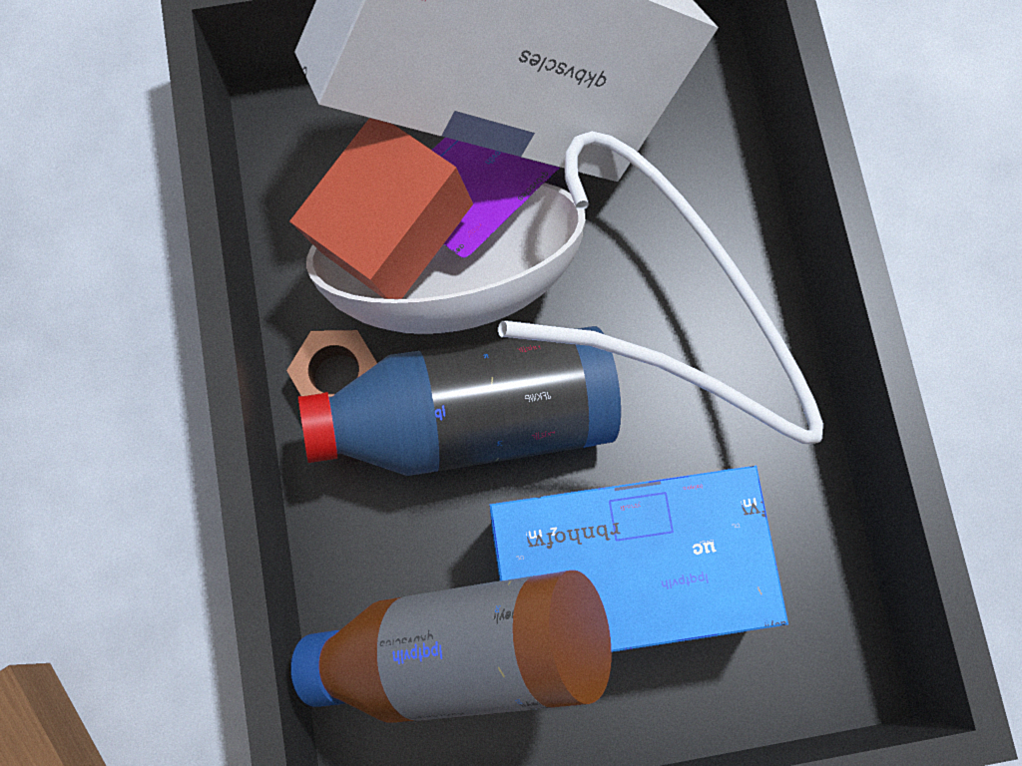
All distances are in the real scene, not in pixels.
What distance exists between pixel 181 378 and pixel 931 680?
1.235 ft

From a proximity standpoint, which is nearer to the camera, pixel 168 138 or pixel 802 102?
pixel 802 102

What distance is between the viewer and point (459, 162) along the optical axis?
547 mm

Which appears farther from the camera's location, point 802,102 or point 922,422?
point 802,102

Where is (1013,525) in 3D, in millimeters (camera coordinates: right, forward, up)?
(243, 538, -69)

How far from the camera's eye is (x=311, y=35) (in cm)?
45.7

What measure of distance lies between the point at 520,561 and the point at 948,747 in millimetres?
186

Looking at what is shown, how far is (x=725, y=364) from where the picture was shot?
55.2 centimetres

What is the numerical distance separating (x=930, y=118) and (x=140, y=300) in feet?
1.381

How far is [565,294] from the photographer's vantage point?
55.9cm

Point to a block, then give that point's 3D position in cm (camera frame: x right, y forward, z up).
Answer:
(384, 208), at (-5.4, 47.3, 7.4)

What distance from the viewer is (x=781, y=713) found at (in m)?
0.514

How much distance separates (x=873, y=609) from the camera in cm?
52.5

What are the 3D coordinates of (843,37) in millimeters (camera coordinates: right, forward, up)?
(179, 596, 186)

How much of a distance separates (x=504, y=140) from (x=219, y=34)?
156mm

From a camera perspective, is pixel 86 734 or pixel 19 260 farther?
pixel 19 260

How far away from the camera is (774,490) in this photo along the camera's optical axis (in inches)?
21.17

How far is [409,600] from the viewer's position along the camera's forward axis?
435 mm
